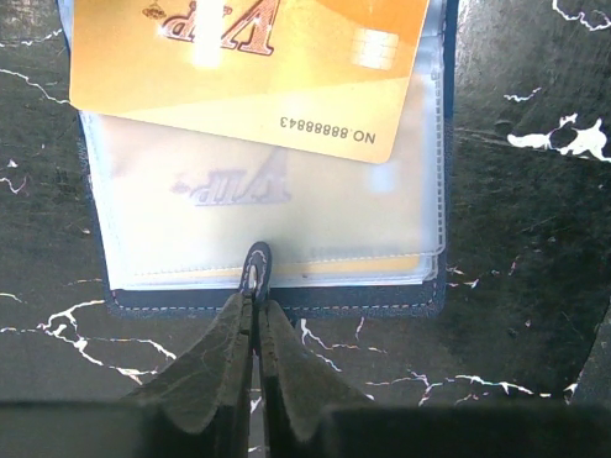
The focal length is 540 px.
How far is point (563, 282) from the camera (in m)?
0.161
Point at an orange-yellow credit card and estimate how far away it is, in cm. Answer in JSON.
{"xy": [247, 41], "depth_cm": 13.2}
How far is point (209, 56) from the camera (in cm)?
13.4
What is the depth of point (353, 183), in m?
0.144
